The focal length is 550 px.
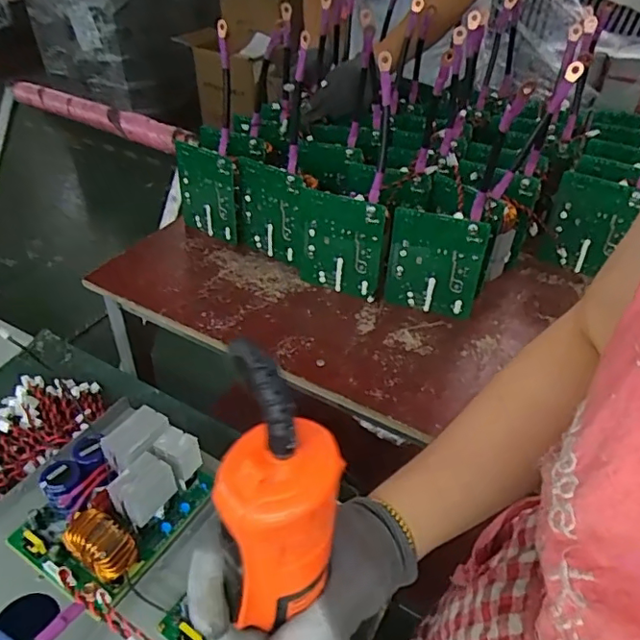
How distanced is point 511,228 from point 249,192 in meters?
0.387

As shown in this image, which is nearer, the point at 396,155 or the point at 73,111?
the point at 396,155

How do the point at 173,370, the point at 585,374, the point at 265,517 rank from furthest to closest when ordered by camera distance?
the point at 173,370 > the point at 585,374 > the point at 265,517

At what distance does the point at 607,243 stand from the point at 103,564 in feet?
2.525

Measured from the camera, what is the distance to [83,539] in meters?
0.438

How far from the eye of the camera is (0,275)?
193.8cm

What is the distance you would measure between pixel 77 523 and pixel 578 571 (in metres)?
0.394

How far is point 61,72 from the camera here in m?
2.476

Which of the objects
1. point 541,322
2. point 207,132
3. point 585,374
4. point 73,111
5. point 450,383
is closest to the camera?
point 585,374

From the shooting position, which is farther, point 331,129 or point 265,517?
point 331,129

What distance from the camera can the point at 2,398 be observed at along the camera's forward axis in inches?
28.13

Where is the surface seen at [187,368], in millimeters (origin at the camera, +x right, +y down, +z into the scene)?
(-372, 137, 1551)

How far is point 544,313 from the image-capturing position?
787 millimetres

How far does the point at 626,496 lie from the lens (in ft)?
0.641

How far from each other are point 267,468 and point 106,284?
2.198 feet

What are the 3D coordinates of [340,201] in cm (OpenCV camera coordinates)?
(2.7, -15.7, 72.6)

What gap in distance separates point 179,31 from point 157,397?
2195 millimetres

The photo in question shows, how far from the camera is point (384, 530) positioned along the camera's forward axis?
29.6 cm

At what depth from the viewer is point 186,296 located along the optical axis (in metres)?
0.793

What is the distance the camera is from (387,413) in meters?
0.640

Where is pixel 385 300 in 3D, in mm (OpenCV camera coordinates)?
(95, -28, 791)

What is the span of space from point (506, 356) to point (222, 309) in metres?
0.390

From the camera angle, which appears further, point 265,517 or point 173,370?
point 173,370
